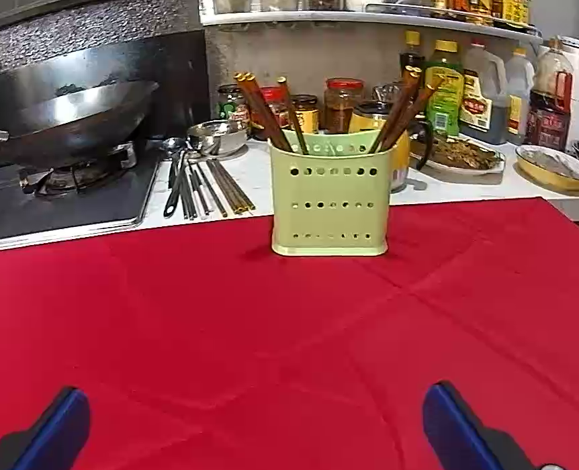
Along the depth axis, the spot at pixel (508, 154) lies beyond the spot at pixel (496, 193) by 20 cm.
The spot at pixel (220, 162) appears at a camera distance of 79 cm.
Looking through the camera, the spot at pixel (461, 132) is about 98 cm away.
